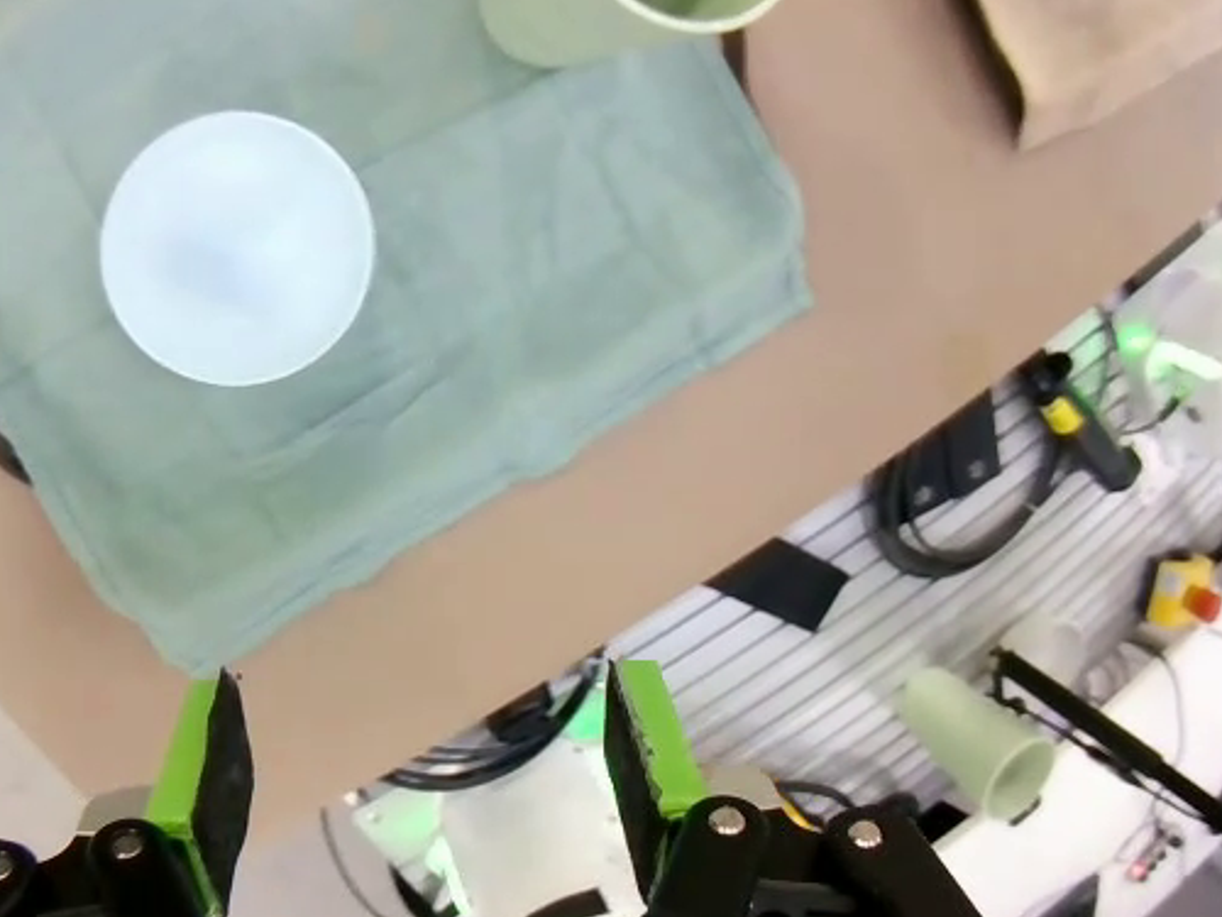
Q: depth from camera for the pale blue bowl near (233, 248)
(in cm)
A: 35.5 cm
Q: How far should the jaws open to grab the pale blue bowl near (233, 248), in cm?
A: 11.7 cm
